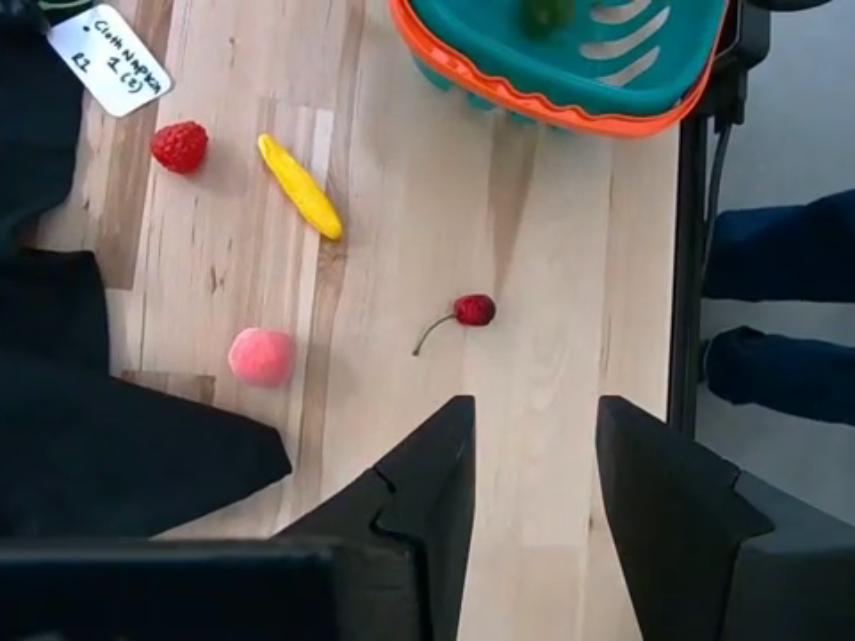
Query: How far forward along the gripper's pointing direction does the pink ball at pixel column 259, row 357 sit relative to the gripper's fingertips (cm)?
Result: 17.1
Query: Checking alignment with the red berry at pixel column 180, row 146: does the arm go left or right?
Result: left
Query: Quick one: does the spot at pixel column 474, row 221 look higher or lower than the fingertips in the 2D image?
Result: Higher
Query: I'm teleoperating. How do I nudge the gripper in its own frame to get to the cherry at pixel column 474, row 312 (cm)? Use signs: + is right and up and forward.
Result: -2.2, -5.1, 21.9
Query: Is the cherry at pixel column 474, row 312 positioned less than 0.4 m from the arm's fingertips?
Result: Yes
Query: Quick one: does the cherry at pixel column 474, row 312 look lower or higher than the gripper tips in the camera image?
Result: Higher
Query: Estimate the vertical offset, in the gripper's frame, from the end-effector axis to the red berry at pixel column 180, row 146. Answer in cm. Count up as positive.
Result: 4.2
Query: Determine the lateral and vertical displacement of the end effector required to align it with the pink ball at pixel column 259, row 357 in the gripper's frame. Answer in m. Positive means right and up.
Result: -0.129, -0.059
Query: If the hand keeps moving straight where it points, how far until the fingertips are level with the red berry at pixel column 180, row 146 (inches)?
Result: 7.9
